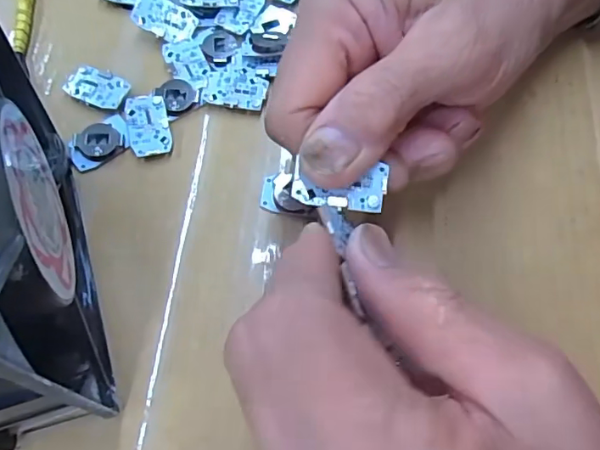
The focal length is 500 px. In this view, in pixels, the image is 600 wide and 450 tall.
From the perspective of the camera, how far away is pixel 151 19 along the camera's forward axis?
9.80 inches

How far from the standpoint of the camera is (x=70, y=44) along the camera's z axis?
0.837 feet

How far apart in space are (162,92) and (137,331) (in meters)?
0.11

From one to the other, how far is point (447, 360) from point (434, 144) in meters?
0.08

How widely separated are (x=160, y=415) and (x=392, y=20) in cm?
16.2

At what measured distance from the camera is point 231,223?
0.711 feet

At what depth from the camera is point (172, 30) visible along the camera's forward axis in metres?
0.25

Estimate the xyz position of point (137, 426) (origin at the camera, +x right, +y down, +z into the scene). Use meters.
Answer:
(-0.060, 0.074, 0.186)

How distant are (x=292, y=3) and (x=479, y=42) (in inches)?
5.48

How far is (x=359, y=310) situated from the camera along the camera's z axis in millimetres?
139

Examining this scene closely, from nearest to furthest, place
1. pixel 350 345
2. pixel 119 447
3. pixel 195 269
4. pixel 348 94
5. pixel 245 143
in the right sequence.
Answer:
pixel 350 345, pixel 348 94, pixel 119 447, pixel 195 269, pixel 245 143

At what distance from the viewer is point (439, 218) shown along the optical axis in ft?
0.72

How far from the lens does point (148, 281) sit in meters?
0.21

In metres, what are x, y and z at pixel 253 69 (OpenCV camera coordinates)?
(-0.022, -0.075, 0.244)

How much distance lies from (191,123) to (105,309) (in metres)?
0.09

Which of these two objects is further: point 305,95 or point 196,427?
point 196,427

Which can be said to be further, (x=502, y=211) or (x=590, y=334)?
(x=502, y=211)

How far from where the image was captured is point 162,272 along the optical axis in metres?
0.21

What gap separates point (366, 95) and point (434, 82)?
0.86 inches

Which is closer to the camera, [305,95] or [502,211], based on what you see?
[305,95]

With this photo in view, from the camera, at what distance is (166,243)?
214 millimetres

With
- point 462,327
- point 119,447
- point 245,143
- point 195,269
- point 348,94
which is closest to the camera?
point 462,327

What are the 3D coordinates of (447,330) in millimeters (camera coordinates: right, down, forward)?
(37, 26, 125)
